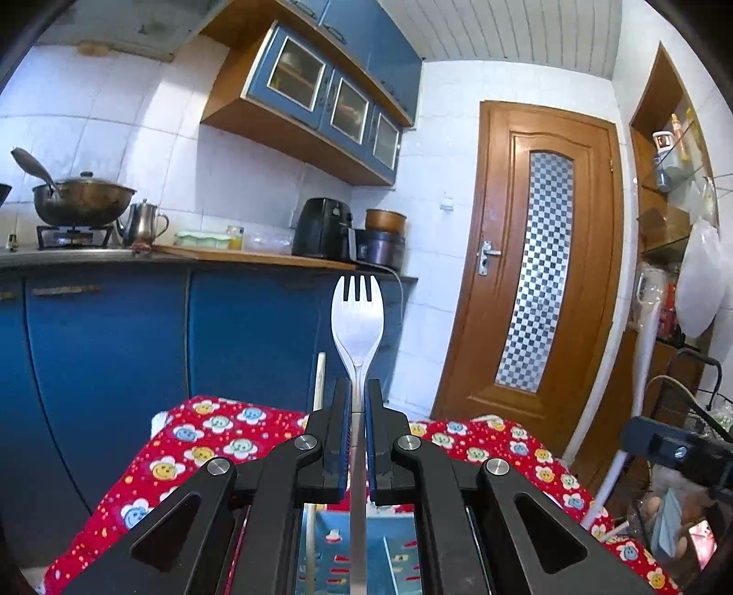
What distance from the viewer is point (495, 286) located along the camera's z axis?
132.4 cm

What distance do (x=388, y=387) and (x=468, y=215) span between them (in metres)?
1.106

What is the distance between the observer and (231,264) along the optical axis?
0.612 meters

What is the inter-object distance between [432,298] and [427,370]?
0.416 metres

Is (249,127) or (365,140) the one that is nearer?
(249,127)

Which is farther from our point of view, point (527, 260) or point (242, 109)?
point (527, 260)

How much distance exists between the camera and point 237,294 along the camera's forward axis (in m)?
0.647

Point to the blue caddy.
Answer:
(348, 563)

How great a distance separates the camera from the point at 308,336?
0.925 metres

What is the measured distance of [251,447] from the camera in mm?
305

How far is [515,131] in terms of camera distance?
1151 millimetres

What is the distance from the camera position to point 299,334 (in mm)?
889

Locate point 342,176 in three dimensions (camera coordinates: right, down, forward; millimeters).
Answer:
(-104, -809, 1528)

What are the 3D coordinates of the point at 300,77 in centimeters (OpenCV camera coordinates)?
(-23.0, -91.2, 78.8)

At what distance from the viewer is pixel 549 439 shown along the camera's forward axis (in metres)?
1.197

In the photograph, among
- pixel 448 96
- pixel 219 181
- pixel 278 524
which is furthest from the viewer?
pixel 448 96

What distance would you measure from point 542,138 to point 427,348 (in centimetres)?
139.1

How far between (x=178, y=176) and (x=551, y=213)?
1.696m
